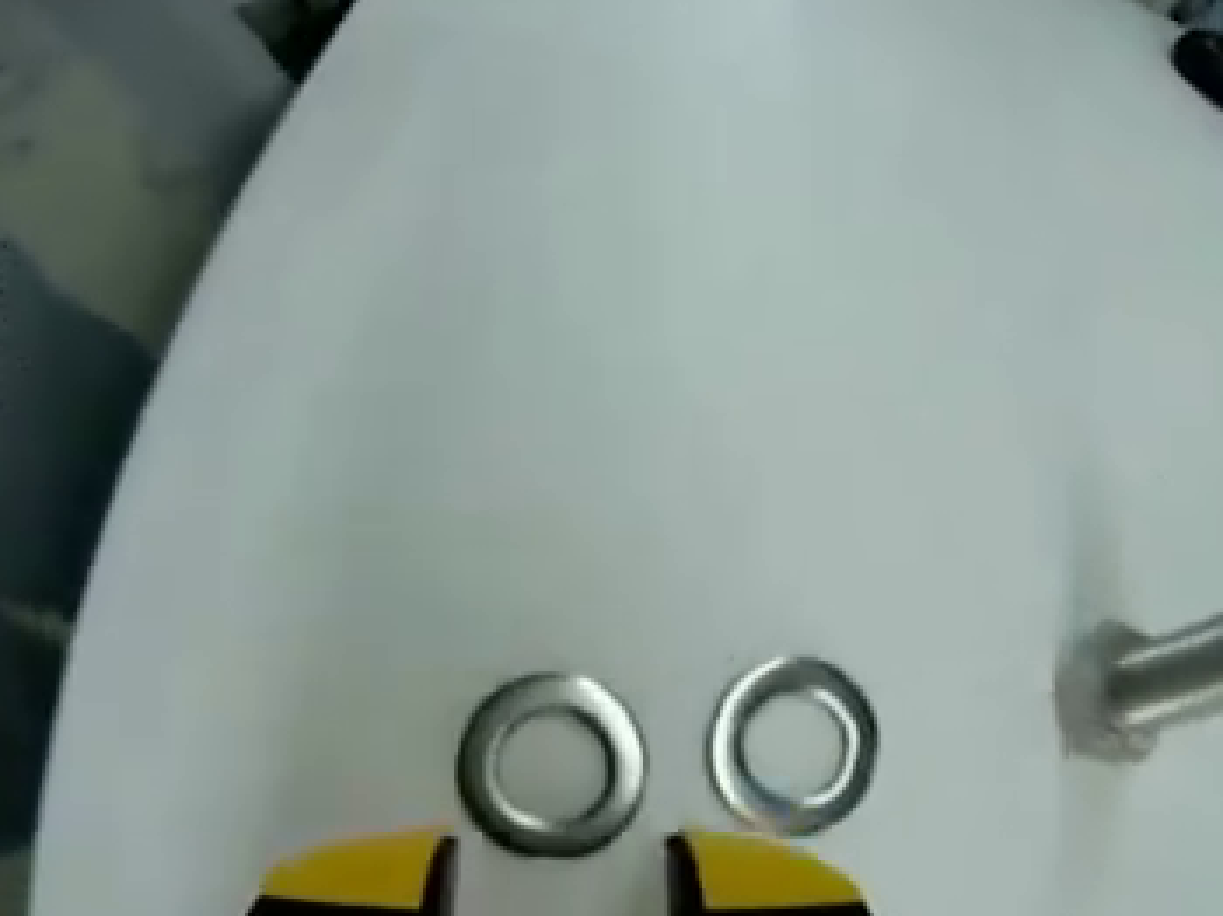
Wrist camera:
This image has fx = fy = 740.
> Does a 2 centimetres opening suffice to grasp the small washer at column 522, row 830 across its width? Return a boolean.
false
